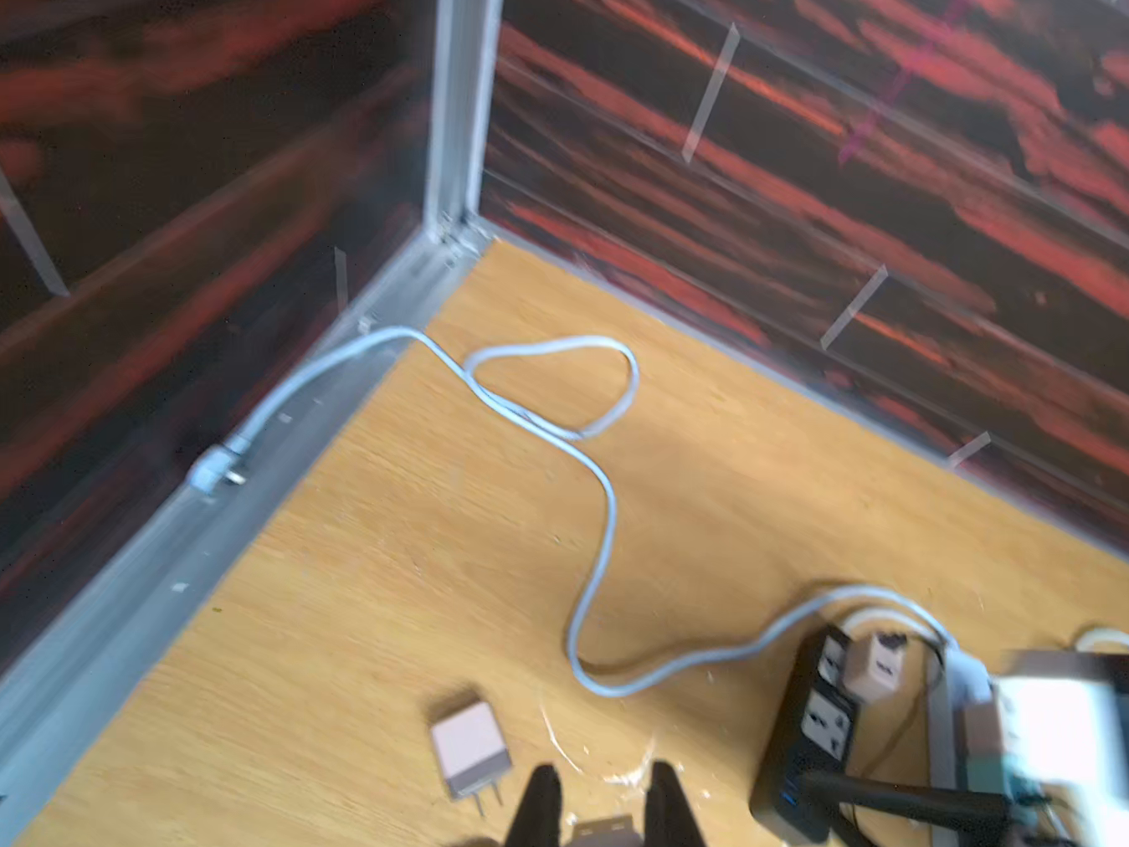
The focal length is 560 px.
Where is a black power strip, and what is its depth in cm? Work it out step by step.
Location: (814, 726)
Endpoints: (783, 839), (837, 628)
Size in pixels = √((837 − 783)² + (839 − 628)²) = 218 px
True size ≈ 15.8 cm
Distance from the camera = focal length × true size ÷ size in pixels = 560 × 15.8 ÷ 218 = 40.6 cm
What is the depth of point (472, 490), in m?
0.477
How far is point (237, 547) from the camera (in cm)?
40.4
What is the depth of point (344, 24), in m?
0.403
